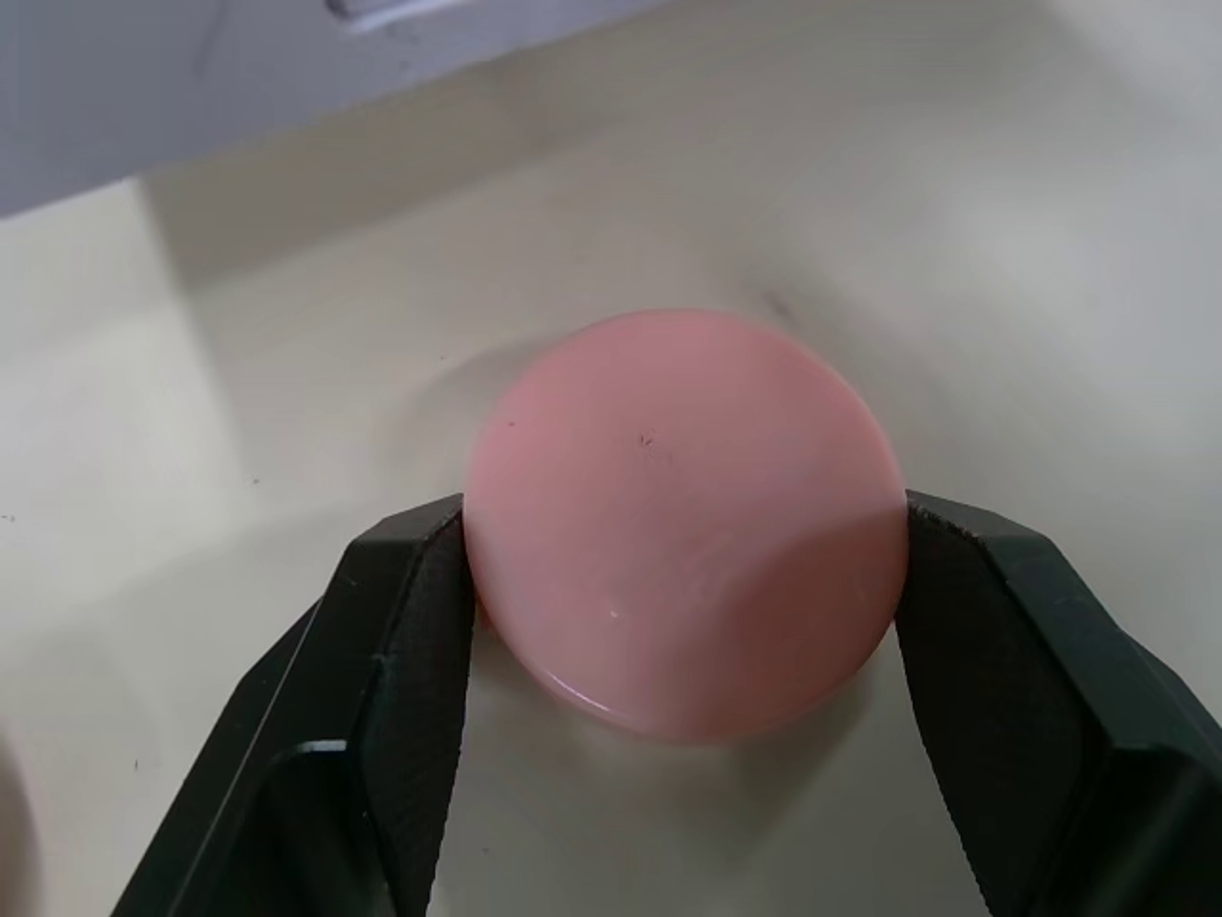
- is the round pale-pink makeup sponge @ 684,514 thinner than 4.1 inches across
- Yes.
